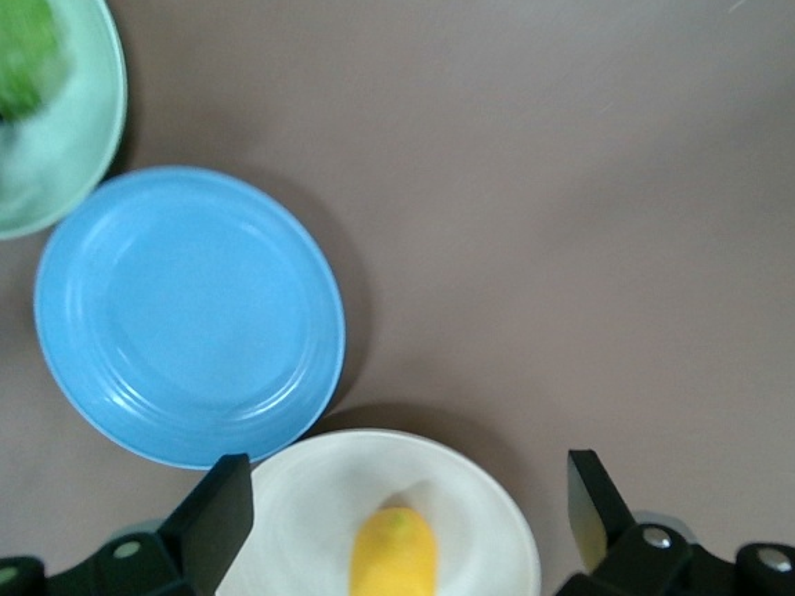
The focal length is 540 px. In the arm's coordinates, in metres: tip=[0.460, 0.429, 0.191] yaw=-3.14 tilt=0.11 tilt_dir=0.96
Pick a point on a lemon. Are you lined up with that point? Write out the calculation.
Lemon: at (394, 555)
Where the gripper would land: (444, 298)
Offset right in the picture ≈ -0.028 m
Offset up in the picture ≈ -0.145 m
Picture right, in the arm's axes = (cos(yaw), sin(yaw)) = (cos(-3.14), sin(-3.14)) = (-1.000, -0.002)
Picture up, in the arm's axes = (-sin(yaw), cos(yaw)) = (0.002, -1.000)
Move = offset right * picture right + offset up * picture up = -0.028 * (-1.000, -0.002) + (-0.145) * (0.002, -1.000) = (0.028, 0.145) m
Target = tip + move = (0.460, 0.429) + (0.028, 0.145) = (0.488, 0.574) m
Length of the move = sqrt(0.028^2 + 0.145^2) = 0.148 m
Lined up (within 0.02 m)? 0.148 >= 0.02, so no
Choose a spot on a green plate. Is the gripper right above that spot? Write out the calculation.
Green plate: at (62, 140)
Where the gripper would land: (444, 298)
Offset right in the picture ≈ -0.234 m
Offset up in the picture ≈ 0.102 m
Picture right, in the arm's axes = (cos(yaw), sin(yaw)) = (cos(-3.14), sin(-3.14)) = (-1.000, -0.002)
Picture up, in the arm's axes = (-sin(yaw), cos(yaw)) = (0.002, -1.000)
Move = offset right * picture right + offset up * picture up = -0.234 * (-1.000, -0.002) + 0.102 * (0.002, -1.000) = (0.234, -0.102) m
Target = tip + move = (0.460, 0.429) + (0.234, -0.102) = (0.694, 0.327) m
Length of the move = sqrt(0.234^2 + (-0.102)^2) = 0.255 m
Lined up (within 0.02 m)? 0.255 >= 0.02, so no
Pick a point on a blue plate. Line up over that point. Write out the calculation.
Blue plate: at (187, 313)
Where the gripper would land: (444, 298)
Offset right in the picture ≈ -0.168 m
Offset up in the picture ≈ -0.008 m
Picture right, in the arm's axes = (cos(yaw), sin(yaw)) = (cos(-3.14), sin(-3.14)) = (-1.000, -0.002)
Picture up, in the arm's axes = (-sin(yaw), cos(yaw)) = (0.002, -1.000)
Move = offset right * picture right + offset up * picture up = -0.168 * (-1.000, -0.002) + (-0.008) * (0.002, -1.000) = (0.168, 0.008) m
Target = tip + move = (0.460, 0.429) + (0.168, 0.008) = (0.628, 0.437) m
Length of the move = sqrt(0.168^2 + 0.008^2) = 0.168 m
Lined up before moving (within 0.02 m)? 0.168 >= 0.02, so no
